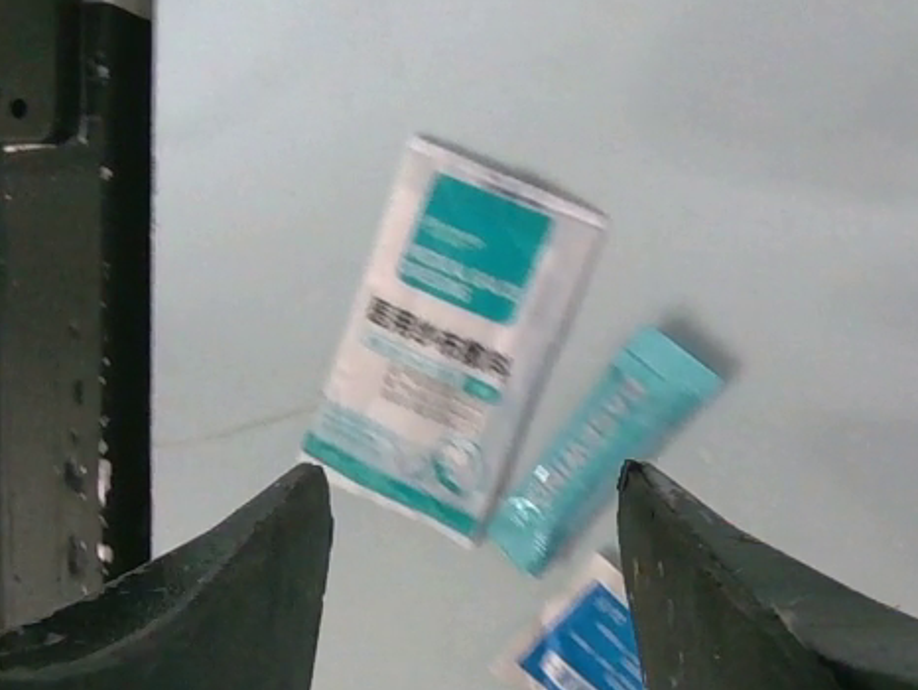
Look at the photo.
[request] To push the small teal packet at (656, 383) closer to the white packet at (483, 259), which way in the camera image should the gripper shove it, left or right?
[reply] left
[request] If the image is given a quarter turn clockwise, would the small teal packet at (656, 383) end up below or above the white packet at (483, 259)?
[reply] below
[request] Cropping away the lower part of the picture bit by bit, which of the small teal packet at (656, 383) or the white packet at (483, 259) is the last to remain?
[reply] the white packet
